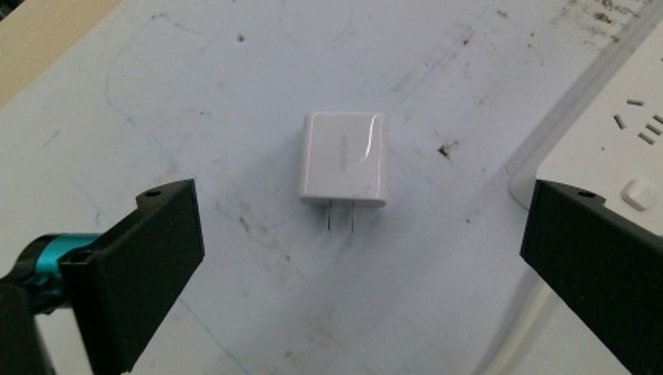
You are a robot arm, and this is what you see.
[INFO] distance between the charger seen at (344, 158) and point (172, 36): 16.2 cm
[INFO] 3D dist point (380, 314) to point (544, 117): 15.2 cm
[INFO] the charger seen at (344, 158) depth from viewpoint: 17.9 cm
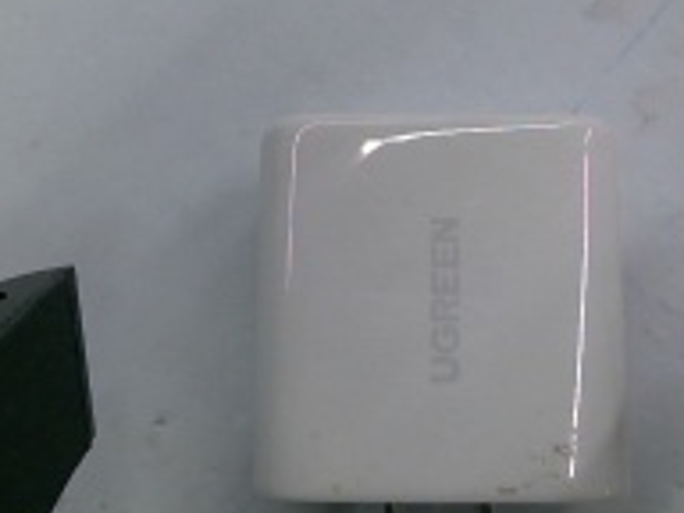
[INFO] distance between point (493, 379) and point (311, 247): 2.8 cm
[INFO] 3D dist the white charger seen at (439, 304) to point (358, 169): 2.0 cm
[INFO] the white charger seen at (439, 304) depth from viewpoint: 9.5 cm
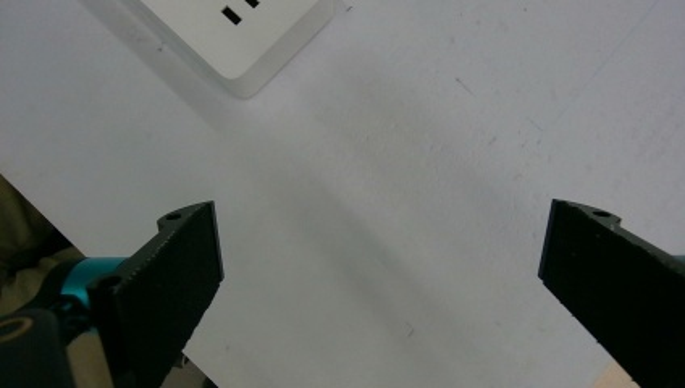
[INFO] distance between the power strip seen at (244, 33) and point (401, 338): 19.7 cm
[INFO] 3D dist point (118, 227) to point (188, 236): 16.0 cm
[INFO] point (188, 236) depth from viewpoint: 8.4 cm
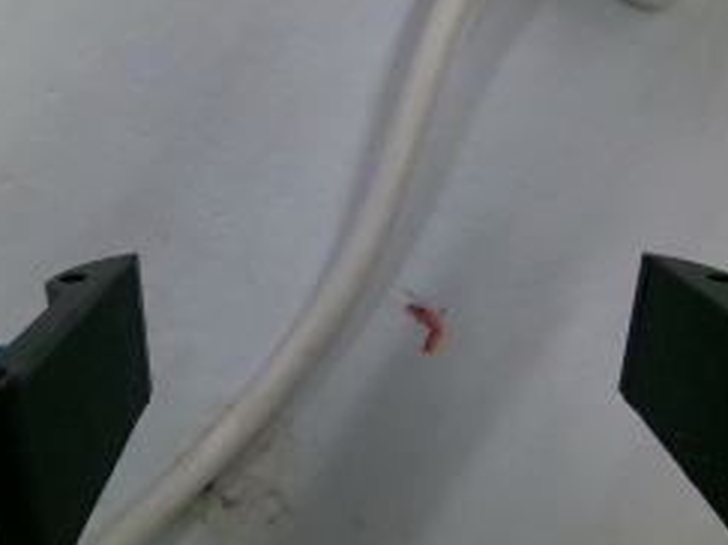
[INFO] distance between point (492, 357) and the small red scrap seen at (429, 324): 1.5 cm
[INFO] 3D dist point (19, 381) to point (286, 525): 8.5 cm
[INFO] the small red scrap seen at (429, 324) depth from viewpoint: 13.9 cm
